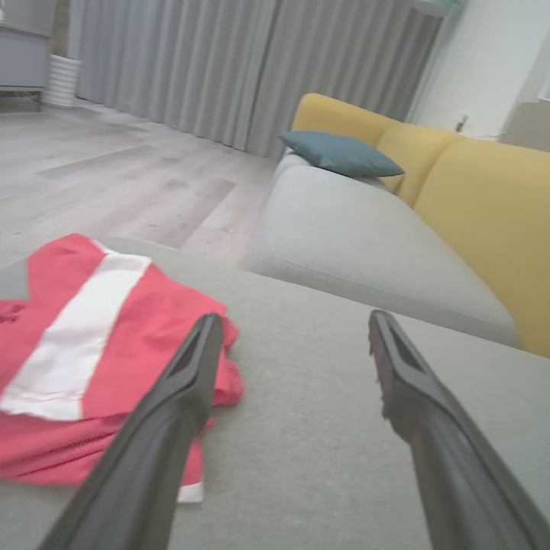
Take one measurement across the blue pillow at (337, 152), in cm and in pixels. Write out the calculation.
Real size ≈ 63.5 cm
Edges: (281, 135), (402, 173)
Size in the image = √((402 − 281)² + (173 − 135)²) = 127 px
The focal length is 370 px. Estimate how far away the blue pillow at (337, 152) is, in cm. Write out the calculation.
Distance from the camera = focal length × real size / size in the image = 370 × 63.5 / 127 = 185.0 cm
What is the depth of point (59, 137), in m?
2.12
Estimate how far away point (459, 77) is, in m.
2.43
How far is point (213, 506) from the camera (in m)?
0.21
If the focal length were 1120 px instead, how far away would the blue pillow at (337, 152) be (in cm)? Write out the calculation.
Distance from the camera = focal length × real size / size in the image = 1120 × 63.5 / 127 = 560.0 cm
